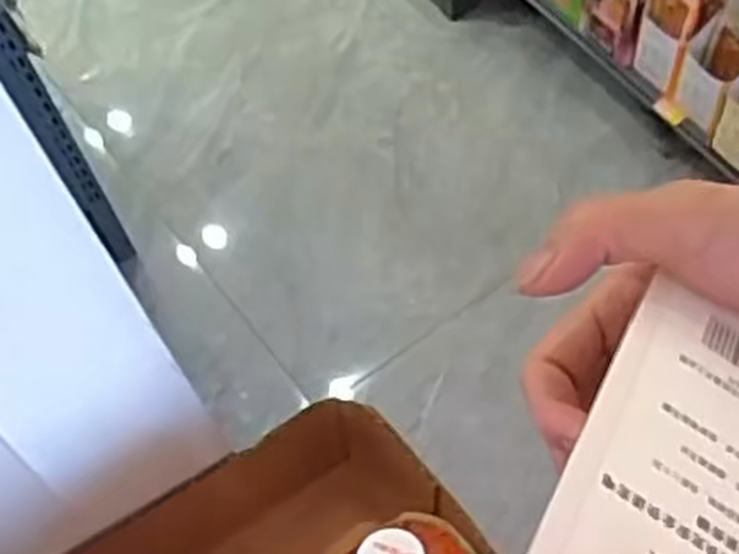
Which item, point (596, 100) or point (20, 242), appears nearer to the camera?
point (20, 242)

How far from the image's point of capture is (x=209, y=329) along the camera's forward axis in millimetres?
1590

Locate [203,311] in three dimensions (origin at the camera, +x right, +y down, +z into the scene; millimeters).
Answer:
(-259, 62, 1609)

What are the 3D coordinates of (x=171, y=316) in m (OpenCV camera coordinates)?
(-0.306, 0.069, 1.597)

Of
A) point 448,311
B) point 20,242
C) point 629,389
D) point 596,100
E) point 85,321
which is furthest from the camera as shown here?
point 596,100

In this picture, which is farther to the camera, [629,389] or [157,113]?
[157,113]

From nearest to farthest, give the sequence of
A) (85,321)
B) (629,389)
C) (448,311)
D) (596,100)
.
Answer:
(629,389)
(85,321)
(448,311)
(596,100)

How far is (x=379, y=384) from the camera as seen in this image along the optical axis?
1.447 metres

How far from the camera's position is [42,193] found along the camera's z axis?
384 mm

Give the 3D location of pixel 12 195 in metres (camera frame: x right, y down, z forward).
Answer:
(-0.126, -0.027, 0.378)

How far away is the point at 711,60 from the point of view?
1.474 meters

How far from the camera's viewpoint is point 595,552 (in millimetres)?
206

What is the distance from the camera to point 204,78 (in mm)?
1839

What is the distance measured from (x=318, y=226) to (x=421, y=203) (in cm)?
17.5

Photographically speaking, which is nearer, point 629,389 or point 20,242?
point 629,389

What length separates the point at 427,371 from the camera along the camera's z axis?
57.95 inches

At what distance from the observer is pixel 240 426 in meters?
1.456

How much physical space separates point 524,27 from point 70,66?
798 millimetres

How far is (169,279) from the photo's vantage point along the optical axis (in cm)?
163.6

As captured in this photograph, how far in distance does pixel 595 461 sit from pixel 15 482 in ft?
1.152

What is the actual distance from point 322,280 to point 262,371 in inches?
6.94

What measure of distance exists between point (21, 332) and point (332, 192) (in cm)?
124.9

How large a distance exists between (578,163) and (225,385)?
719mm
